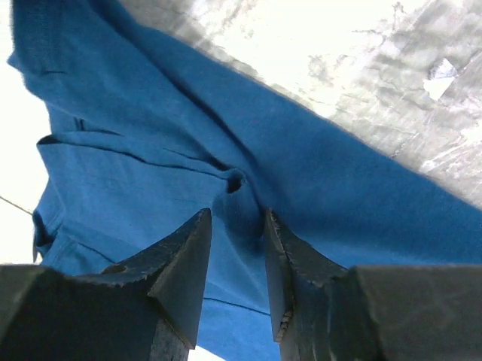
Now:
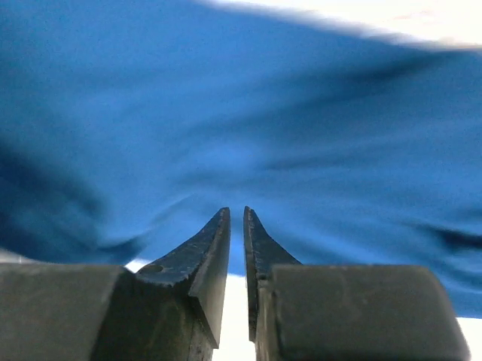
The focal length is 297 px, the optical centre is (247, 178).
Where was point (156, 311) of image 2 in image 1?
on the gripper
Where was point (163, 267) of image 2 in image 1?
on the gripper
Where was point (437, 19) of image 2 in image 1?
out of view
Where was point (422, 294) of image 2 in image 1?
on the gripper
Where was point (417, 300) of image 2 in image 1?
on the gripper
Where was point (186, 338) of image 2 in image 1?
on the gripper
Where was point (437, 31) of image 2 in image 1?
out of view
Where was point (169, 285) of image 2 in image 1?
on the gripper
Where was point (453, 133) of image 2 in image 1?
out of view
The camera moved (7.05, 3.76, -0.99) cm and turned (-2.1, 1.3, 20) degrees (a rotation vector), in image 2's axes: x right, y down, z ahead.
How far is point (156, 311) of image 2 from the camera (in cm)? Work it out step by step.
Same point in image 1: it moves with the camera, so can't triangulate
Depth ≈ 5.0 cm
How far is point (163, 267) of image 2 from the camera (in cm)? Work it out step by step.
Same point in image 1: it moves with the camera, so can't triangulate
Depth ≈ 7.7 cm
